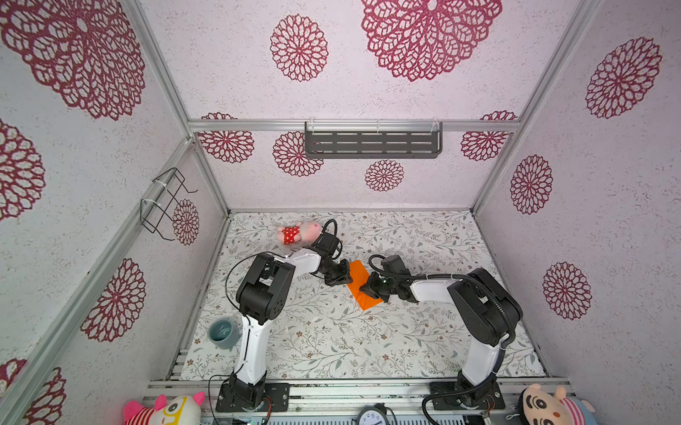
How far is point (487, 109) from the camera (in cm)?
93.2
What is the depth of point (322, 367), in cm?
80.9
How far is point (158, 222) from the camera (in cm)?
75.7
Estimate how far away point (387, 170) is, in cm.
113.4
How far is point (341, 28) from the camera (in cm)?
74.5
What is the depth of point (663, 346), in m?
0.556
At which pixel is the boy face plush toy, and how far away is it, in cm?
(538, 406), 66.8 cm
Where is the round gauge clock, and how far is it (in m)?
(377, 414), 0.703 m
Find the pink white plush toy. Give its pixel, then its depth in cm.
(183, 410), 67.2 cm
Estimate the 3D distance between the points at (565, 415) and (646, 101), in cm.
75.8
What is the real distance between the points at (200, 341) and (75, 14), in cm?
87.7
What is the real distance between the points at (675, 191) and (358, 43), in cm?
81.9
